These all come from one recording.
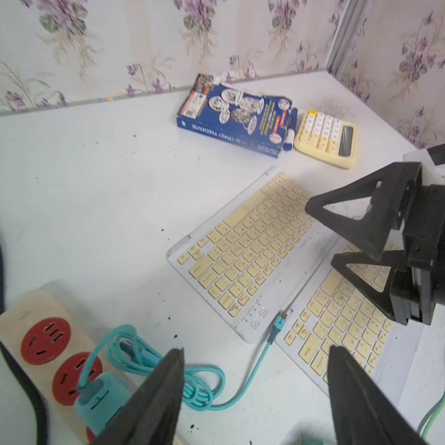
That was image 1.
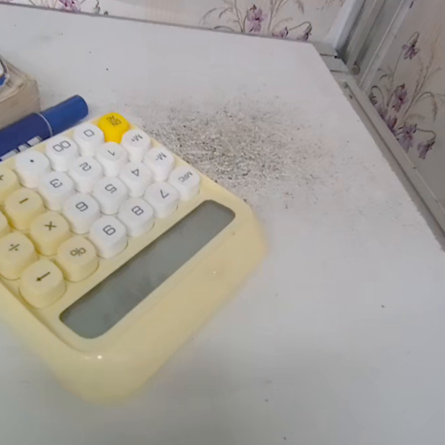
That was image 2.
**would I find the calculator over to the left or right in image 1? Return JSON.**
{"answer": "right"}

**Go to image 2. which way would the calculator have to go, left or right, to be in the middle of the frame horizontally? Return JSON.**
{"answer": "right"}

